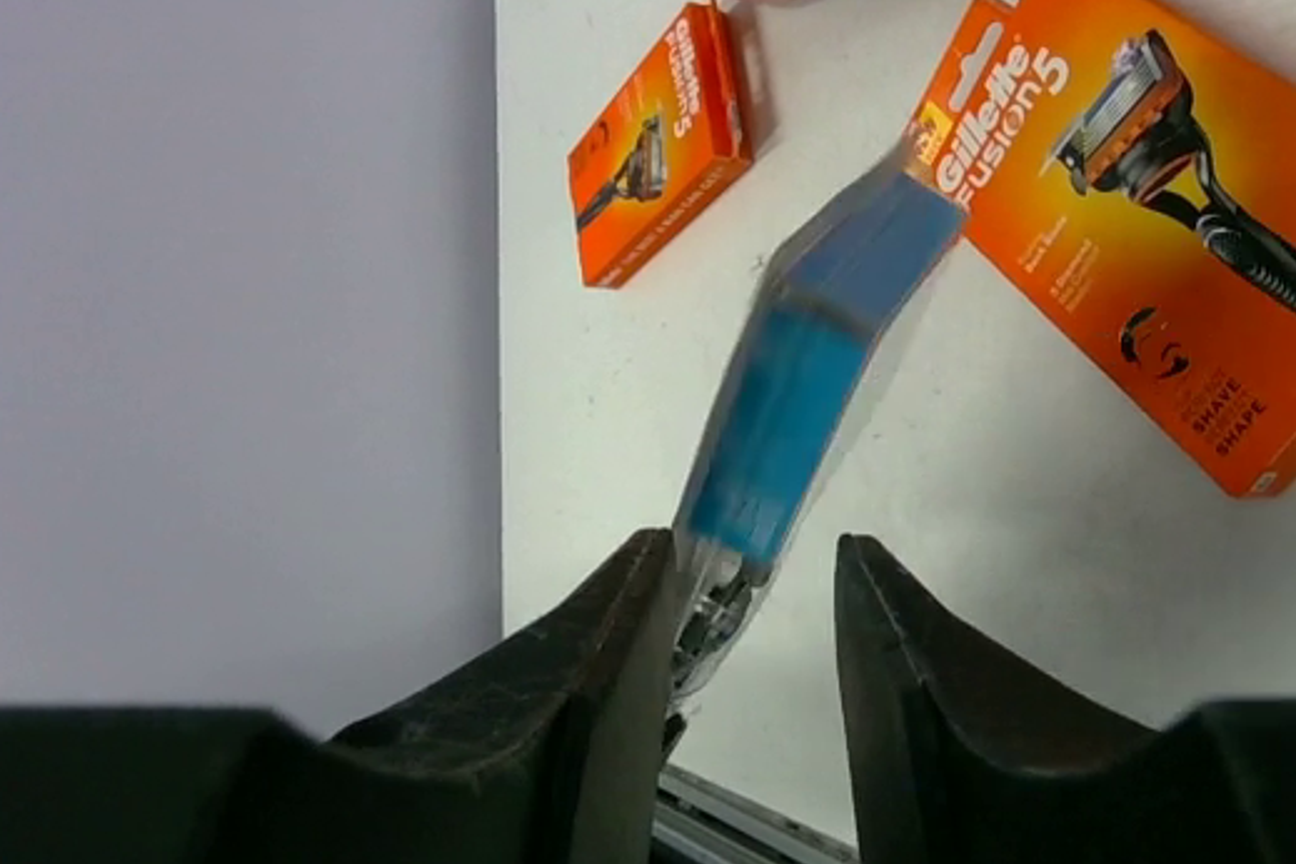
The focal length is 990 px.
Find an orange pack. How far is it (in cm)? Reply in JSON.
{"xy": [1247, 255], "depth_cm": 27.8}
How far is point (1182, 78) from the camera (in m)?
0.296
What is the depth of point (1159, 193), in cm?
30.2
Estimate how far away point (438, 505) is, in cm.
86.2
